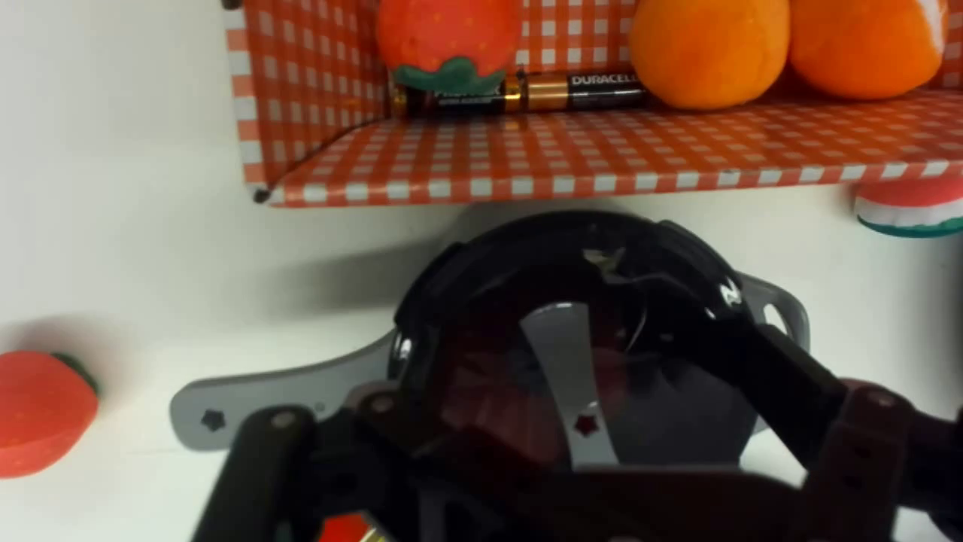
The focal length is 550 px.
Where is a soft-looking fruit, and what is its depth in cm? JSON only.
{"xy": [707, 44], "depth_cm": 18.2}
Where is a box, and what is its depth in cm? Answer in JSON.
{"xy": [329, 155], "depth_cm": 15.9}
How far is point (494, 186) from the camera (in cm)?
13.9
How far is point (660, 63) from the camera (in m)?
0.190
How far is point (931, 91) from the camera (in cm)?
20.6
